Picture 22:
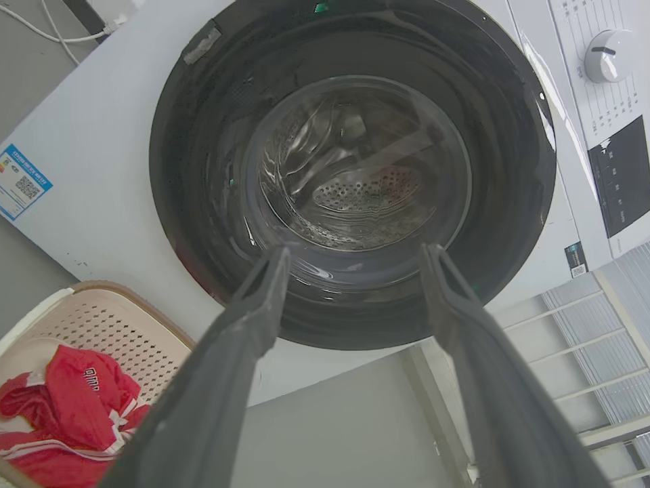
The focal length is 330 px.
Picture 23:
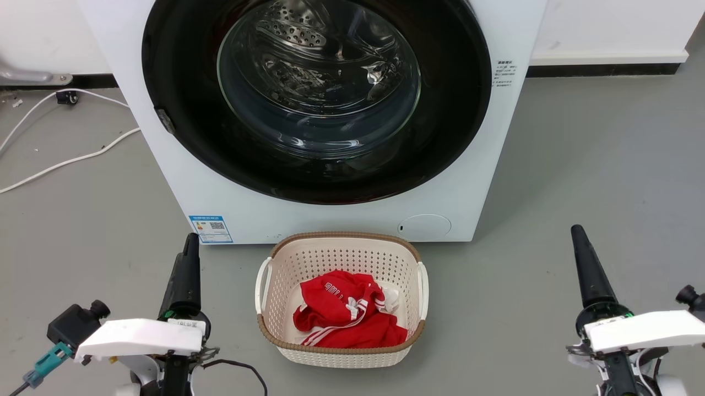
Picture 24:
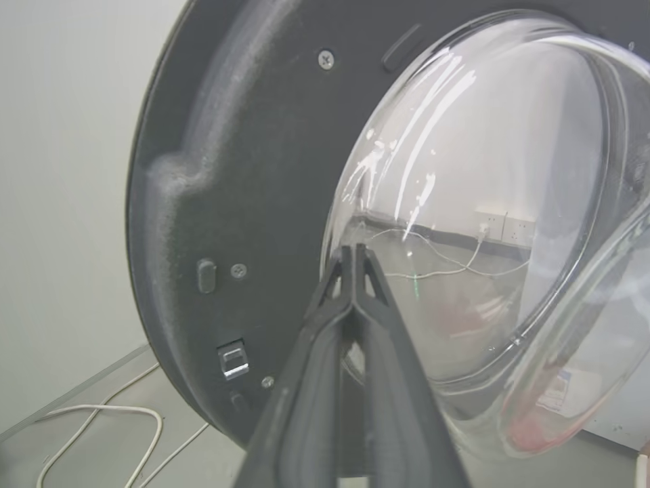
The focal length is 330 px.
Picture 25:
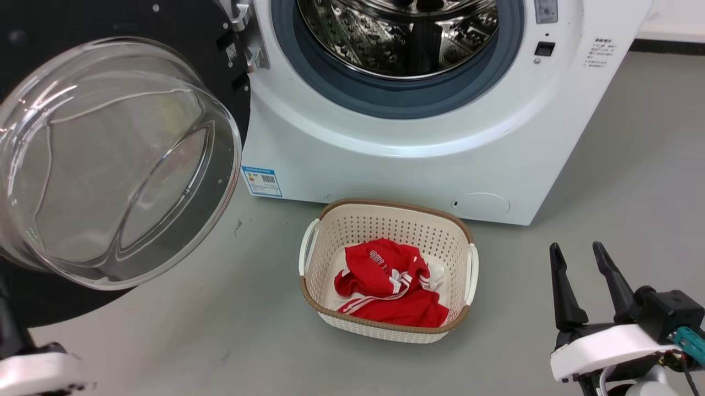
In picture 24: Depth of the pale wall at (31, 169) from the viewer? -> ~63.8 cm
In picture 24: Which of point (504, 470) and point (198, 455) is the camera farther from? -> Point (198, 455)
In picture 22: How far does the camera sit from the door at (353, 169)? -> ~48.1 cm
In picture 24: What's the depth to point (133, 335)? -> ~86.5 cm
